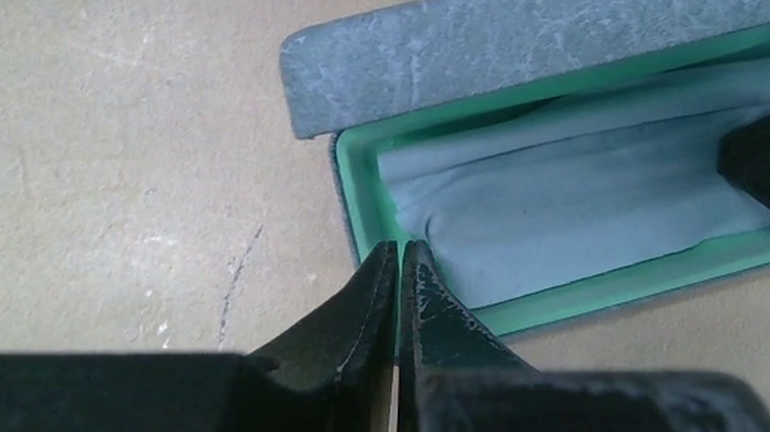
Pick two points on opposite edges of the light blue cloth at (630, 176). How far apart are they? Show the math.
True size ≈ 4.8 cm
Edges: (607, 91), (653, 256)
Size in pixels = sqrt((653 - 607)^2 + (256 - 91)^2) = 171 px
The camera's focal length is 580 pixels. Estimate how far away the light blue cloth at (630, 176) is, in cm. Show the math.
Distance from the camera = focal length * true size / size in pixels = 580 * 4.8 / 171 = 16.3 cm
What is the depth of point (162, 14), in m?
0.17
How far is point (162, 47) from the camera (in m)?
0.17
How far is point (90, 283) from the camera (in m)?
0.16
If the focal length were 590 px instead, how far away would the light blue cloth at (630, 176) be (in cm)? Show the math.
Distance from the camera = focal length * true size / size in pixels = 590 * 4.8 / 171 = 16.6 cm
